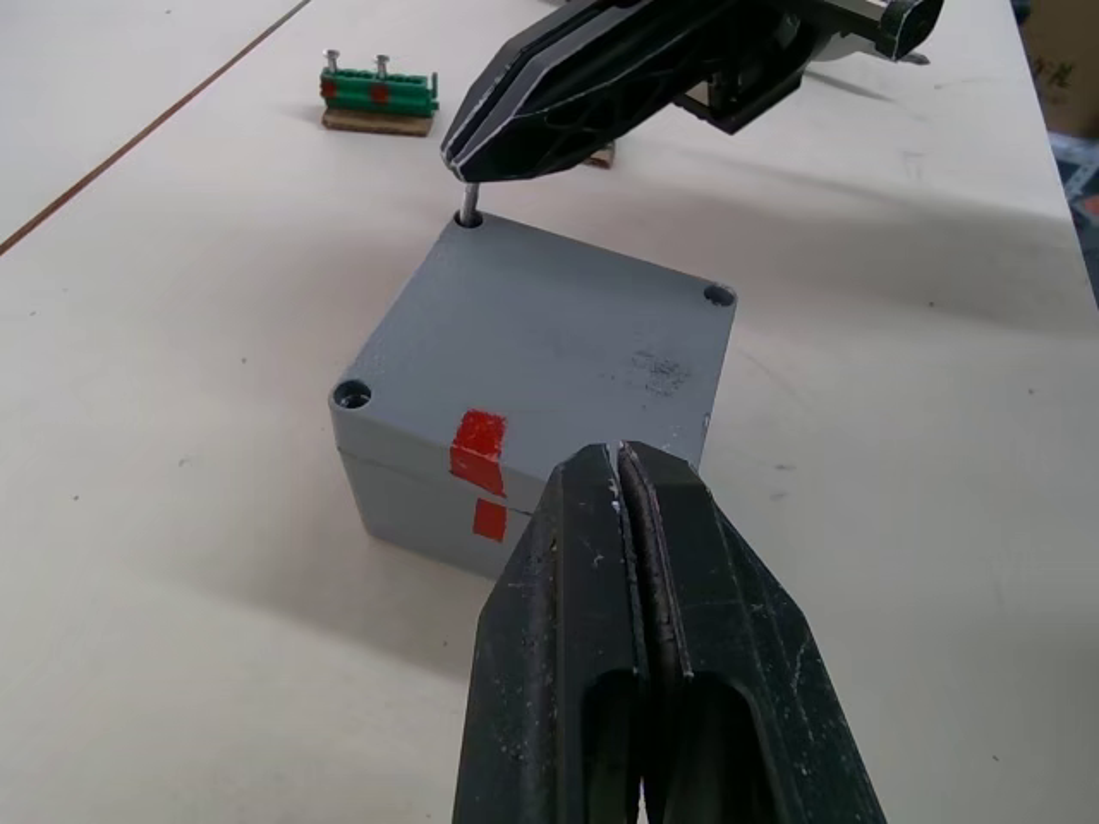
width of the lid in scene ... 7 cm.
point-to-point distance the screw–the lid ... 5 cm.
depth reading for the small green terminal block ... 28 cm.
